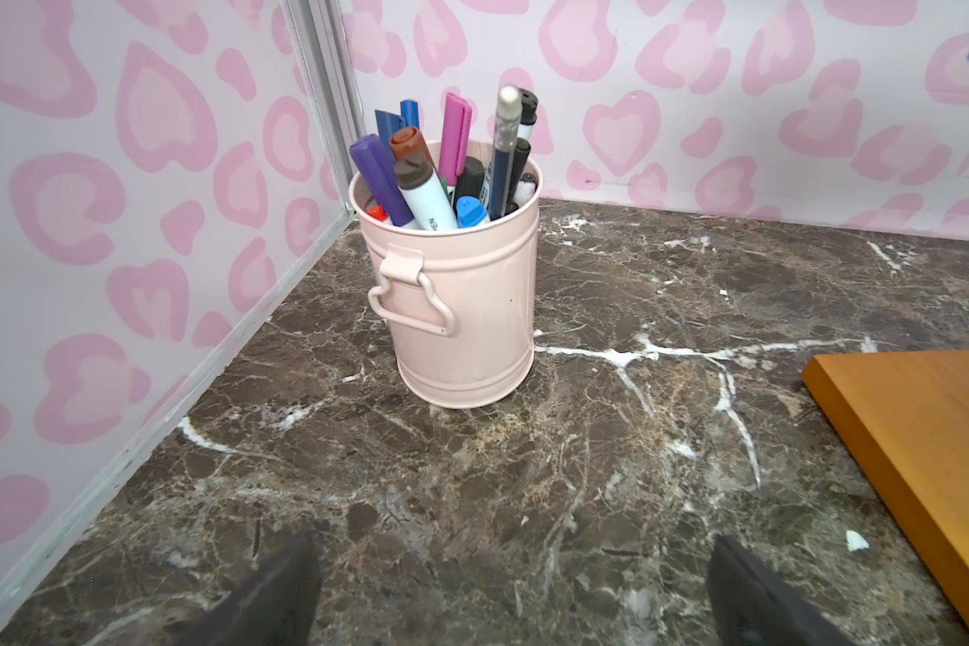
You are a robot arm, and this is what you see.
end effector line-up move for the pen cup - left by 2.6 centimeters, up by 1.6 centimeters
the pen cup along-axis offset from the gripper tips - 11.2 centimeters
